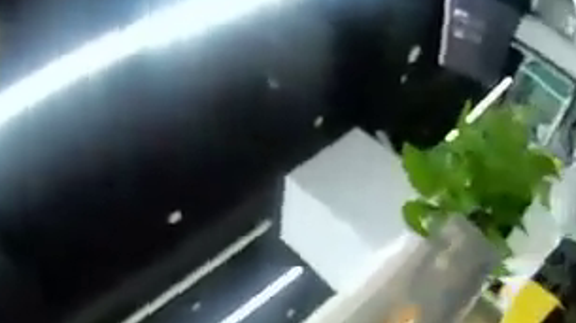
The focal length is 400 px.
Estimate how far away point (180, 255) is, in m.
3.48
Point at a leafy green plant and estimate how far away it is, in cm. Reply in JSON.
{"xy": [480, 176], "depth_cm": 52.5}
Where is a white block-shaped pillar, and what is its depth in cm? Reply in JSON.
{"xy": [346, 195], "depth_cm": 344.3}
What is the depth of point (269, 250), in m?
4.35
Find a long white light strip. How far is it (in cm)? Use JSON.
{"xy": [288, 276], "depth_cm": 482.7}
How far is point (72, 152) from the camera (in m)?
2.29
